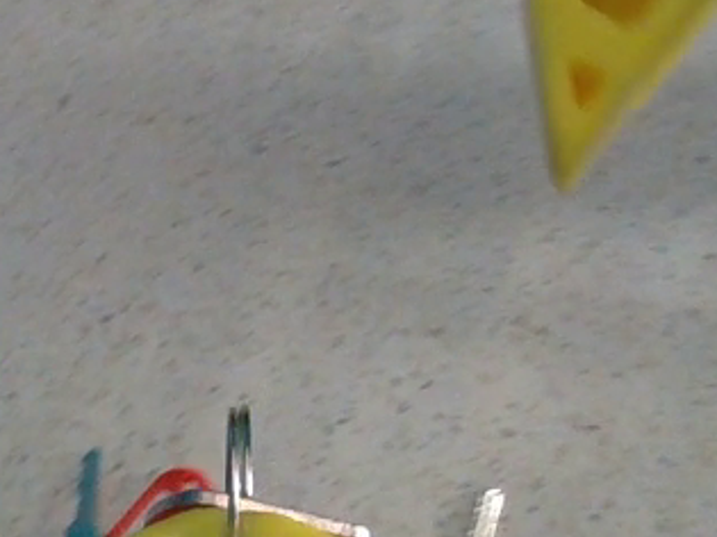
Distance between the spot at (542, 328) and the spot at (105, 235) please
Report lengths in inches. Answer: 6.7 in
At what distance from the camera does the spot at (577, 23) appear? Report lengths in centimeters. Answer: 12.8 cm
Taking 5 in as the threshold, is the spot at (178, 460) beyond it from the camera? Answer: Yes
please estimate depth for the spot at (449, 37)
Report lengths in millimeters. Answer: 408 mm
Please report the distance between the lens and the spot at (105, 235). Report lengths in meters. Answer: 0.346 m
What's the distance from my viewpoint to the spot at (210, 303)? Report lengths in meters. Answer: 0.330 m
